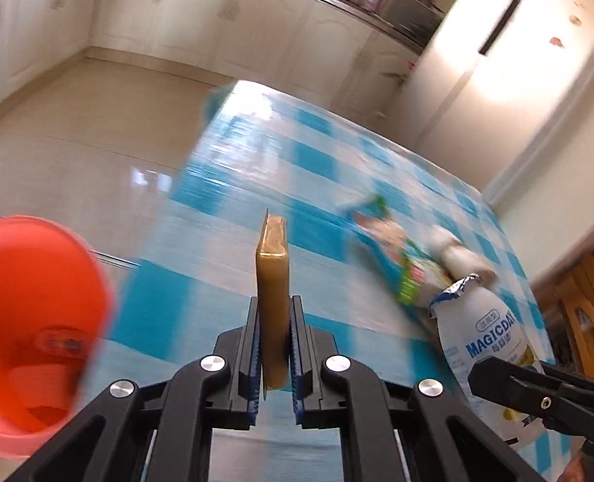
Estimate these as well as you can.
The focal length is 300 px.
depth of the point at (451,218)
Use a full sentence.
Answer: From the viewpoint of this photo, the point at (451,218) is 0.420 m away.
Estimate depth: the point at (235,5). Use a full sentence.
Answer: In this image, the depth of the point at (235,5) is roughly 1.208 m.
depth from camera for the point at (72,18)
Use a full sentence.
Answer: The picture puts the point at (72,18) at a depth of 0.890 m.
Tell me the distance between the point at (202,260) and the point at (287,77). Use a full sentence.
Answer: The Euclidean distance from the point at (202,260) to the point at (287,77) measures 1.697 m.
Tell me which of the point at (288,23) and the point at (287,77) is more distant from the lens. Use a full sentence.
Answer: Comparing how far the point at (288,23) and the point at (287,77) are from the camera, the farther is the point at (287,77).
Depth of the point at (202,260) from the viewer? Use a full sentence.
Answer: Judging by eye, the point at (202,260) is 0.185 m from the camera.
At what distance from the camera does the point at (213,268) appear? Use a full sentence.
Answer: The distance between the lens and the point at (213,268) is 0.184 m.
